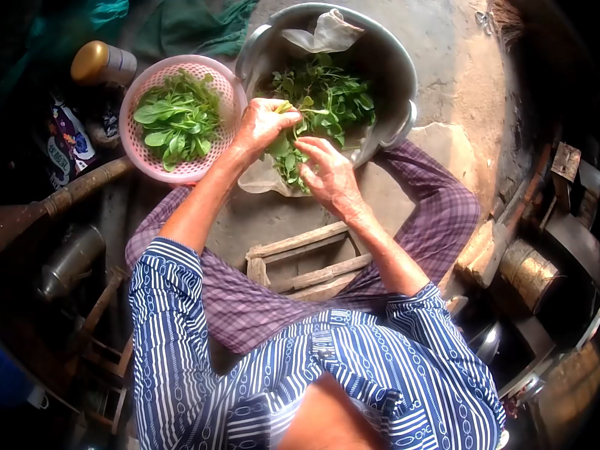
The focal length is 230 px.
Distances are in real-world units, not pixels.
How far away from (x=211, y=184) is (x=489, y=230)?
4.227 feet

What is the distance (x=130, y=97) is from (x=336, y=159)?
505mm

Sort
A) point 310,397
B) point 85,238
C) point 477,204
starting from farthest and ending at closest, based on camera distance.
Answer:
point 85,238, point 477,204, point 310,397

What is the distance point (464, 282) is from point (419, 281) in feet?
3.614

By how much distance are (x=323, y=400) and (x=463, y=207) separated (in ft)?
1.182

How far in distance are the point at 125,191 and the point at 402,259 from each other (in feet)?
2.729

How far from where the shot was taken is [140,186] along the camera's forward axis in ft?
2.170

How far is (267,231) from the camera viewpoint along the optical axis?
781 millimetres

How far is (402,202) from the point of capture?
81.2cm

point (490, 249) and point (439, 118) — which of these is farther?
point (490, 249)

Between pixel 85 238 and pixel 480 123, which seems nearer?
pixel 85 238

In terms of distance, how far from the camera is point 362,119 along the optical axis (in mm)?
557

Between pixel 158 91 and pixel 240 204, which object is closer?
pixel 158 91

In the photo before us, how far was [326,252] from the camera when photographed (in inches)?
33.34

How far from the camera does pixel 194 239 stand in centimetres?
26.2

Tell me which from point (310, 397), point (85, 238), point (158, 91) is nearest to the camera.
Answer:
point (310, 397)

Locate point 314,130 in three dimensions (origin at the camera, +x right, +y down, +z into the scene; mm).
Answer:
(41, -244, 563)

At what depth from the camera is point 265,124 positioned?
0.270 meters

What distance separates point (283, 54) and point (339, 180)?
1.284 feet

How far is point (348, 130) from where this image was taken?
0.588 meters

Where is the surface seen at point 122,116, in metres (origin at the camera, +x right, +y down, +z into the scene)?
(-0.422, -0.271, 0.387)

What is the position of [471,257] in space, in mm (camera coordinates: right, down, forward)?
(897, 158, 945)

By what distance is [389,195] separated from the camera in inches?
30.78
